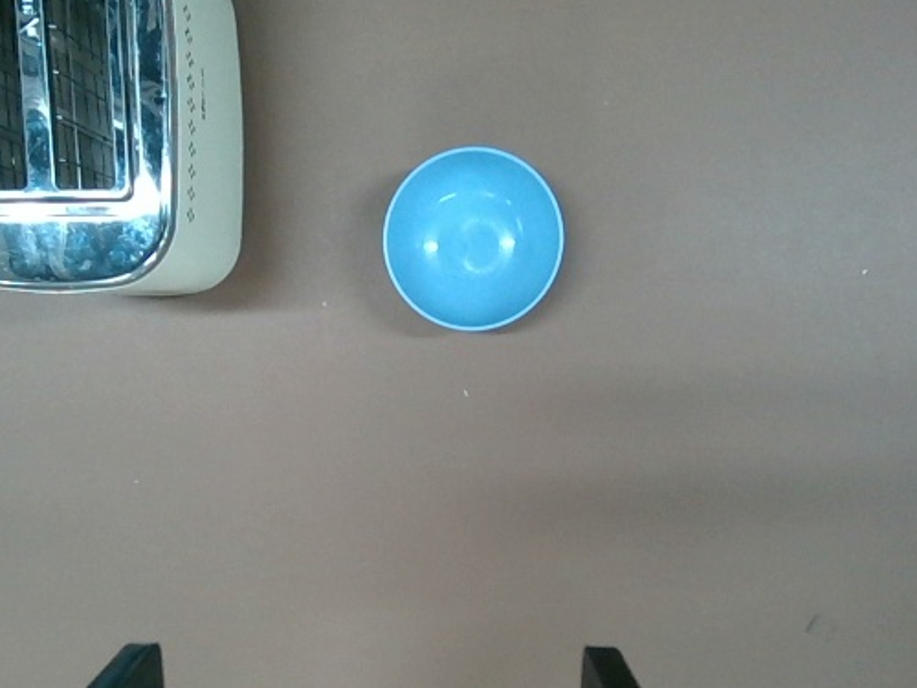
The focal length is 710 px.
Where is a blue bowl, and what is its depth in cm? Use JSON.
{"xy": [474, 237], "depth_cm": 56.3}
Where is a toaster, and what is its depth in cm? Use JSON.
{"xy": [74, 96], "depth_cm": 43.1}
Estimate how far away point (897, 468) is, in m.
0.60
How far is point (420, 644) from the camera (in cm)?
63.4
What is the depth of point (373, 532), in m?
0.62
